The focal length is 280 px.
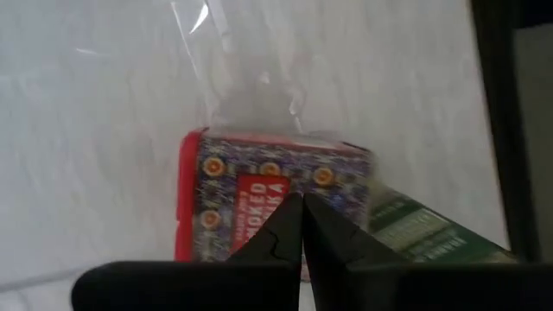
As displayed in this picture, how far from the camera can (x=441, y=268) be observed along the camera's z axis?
36 millimetres

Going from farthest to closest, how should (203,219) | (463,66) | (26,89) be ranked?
1. (463,66)
2. (26,89)
3. (203,219)

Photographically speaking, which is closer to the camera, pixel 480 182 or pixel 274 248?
pixel 274 248

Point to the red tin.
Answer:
(272, 207)

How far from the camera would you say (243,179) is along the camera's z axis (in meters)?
0.112

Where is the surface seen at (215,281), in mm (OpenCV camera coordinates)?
(-8, 15, 35)

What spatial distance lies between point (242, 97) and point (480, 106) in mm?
148

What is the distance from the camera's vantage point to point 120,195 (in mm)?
155

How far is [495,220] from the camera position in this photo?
19.0 cm

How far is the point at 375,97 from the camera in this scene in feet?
0.538

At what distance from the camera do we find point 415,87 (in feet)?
0.545

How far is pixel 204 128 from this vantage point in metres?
0.155

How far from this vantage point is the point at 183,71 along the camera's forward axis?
0.488 ft

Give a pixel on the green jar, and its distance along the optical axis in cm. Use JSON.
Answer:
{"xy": [422, 233], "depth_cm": 12.5}

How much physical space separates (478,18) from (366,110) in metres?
0.086

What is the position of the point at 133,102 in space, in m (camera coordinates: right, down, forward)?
(-0.077, -0.030, 0.148)

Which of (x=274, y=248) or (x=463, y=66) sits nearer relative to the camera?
(x=274, y=248)

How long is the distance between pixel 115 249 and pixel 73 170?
50 mm

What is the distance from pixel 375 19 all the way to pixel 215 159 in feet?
0.397
